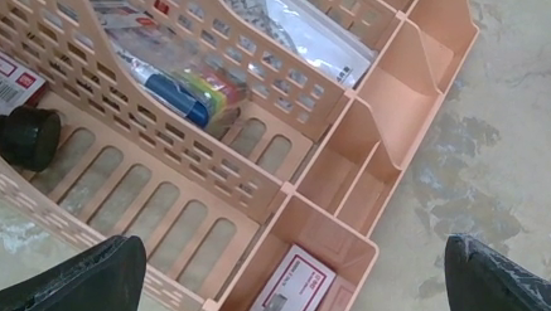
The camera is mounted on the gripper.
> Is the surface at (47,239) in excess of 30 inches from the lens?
no
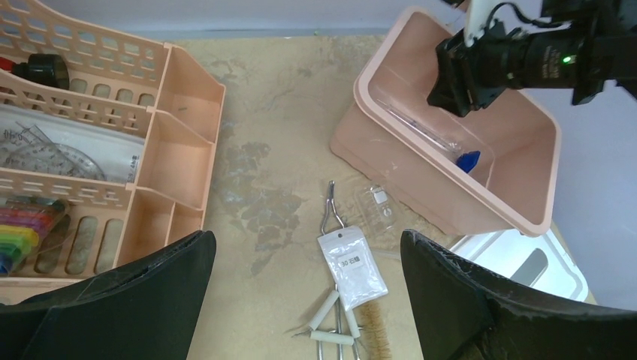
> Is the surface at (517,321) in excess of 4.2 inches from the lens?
no
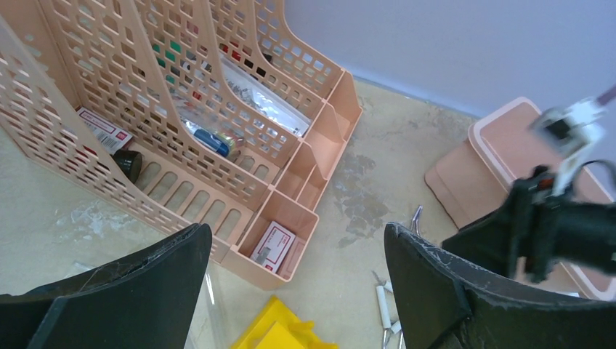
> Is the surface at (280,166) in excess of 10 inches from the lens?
yes
